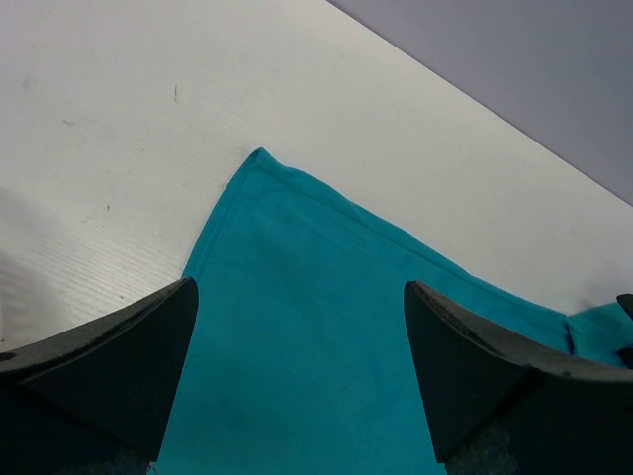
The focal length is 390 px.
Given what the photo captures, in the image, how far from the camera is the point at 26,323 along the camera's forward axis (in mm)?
257

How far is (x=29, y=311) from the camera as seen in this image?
259 mm

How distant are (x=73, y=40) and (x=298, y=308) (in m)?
0.283

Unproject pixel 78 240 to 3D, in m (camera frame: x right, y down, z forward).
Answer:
(-0.170, -0.001, 0.279)

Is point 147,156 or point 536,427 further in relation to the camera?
point 147,156

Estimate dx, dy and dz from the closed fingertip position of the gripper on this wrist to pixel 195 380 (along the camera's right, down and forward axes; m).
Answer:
(-0.082, 0.084, 0.134)

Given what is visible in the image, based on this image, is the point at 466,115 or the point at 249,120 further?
the point at 466,115

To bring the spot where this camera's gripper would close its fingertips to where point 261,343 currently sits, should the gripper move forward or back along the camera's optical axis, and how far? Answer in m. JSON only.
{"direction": "forward", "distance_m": 0.158}

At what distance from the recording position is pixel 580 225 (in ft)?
1.579

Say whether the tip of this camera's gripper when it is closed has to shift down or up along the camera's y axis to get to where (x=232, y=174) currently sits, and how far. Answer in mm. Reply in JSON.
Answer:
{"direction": "up", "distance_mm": 75}

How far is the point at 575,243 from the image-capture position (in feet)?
1.545

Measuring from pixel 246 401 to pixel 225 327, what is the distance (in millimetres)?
58

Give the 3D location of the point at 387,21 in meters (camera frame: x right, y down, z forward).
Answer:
(0.078, -0.235, 0.411)

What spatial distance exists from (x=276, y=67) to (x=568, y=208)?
1.279 feet

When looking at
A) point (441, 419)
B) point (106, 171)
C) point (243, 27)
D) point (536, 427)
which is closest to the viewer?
point (536, 427)

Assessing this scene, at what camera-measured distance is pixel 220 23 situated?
360mm

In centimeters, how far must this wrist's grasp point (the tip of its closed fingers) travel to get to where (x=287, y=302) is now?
17.7

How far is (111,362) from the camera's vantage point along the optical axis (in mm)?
87

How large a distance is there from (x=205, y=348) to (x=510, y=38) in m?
0.403

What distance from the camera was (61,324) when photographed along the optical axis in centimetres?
26.3

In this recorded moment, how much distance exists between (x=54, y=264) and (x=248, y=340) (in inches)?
5.84

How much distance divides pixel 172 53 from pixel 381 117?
20.7cm

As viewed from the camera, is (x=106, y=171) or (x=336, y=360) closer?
(x=106, y=171)

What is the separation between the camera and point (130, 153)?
0.305 metres

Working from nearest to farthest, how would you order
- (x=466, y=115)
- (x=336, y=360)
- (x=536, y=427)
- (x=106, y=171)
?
(x=536, y=427), (x=106, y=171), (x=336, y=360), (x=466, y=115)

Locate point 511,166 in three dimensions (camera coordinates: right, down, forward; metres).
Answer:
(0.234, -0.089, 0.459)

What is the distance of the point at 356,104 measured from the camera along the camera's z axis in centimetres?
39.6
